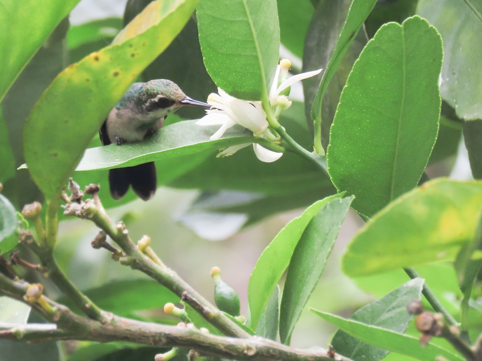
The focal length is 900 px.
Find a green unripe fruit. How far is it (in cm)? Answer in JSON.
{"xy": [225, 294], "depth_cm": 35.9}
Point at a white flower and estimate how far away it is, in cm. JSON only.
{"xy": [251, 112], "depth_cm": 37.2}
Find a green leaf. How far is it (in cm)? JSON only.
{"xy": [99, 87], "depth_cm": 29.8}
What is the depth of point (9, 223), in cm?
29.0
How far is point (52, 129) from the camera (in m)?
0.306
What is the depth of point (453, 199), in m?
0.263
